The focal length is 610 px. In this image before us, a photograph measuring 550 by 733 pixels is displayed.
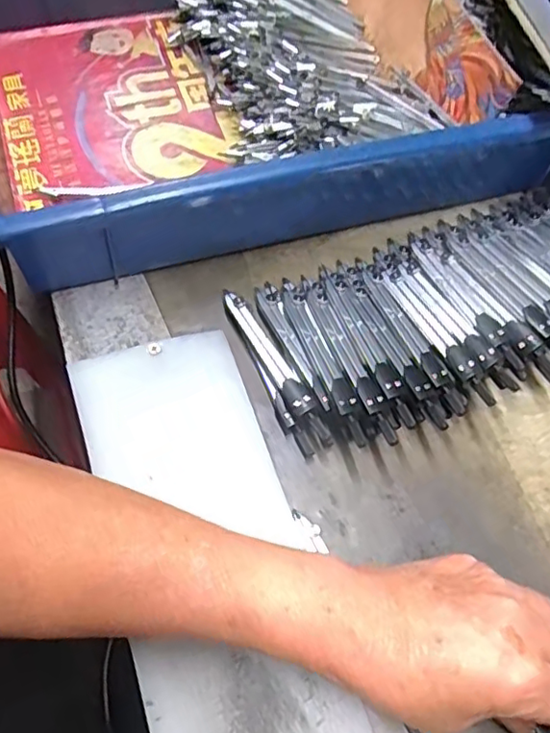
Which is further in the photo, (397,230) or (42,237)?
(397,230)

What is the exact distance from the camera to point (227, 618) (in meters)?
0.23

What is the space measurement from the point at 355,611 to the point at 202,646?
0.08 metres

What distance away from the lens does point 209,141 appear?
444mm

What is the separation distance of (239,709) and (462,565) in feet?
0.39

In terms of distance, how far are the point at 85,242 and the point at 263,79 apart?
0.580 feet

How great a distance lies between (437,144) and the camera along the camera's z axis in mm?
363

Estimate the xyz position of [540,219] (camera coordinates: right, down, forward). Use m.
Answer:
(0.177, -0.097, 0.412)

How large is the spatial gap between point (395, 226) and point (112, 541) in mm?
293

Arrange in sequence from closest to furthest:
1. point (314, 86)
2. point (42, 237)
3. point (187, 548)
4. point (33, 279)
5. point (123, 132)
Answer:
point (187, 548) → point (42, 237) → point (33, 279) → point (314, 86) → point (123, 132)

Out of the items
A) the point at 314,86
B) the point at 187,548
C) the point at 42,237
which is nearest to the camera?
the point at 187,548

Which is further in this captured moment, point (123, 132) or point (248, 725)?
point (123, 132)

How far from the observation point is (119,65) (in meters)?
0.48

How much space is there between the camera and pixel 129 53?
482 mm

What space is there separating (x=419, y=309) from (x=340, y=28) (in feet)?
0.81

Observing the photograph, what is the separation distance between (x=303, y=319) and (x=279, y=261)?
0.196 ft

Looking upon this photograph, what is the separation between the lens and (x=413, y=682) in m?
0.23

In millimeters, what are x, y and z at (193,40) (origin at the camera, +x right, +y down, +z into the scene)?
(-62, -247, 477)

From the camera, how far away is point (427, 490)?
1.098 feet

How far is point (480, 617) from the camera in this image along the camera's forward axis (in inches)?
9.26

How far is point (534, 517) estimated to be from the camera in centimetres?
33.1

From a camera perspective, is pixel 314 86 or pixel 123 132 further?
pixel 123 132

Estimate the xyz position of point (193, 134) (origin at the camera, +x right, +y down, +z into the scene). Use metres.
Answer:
(-0.058, -0.166, 0.445)
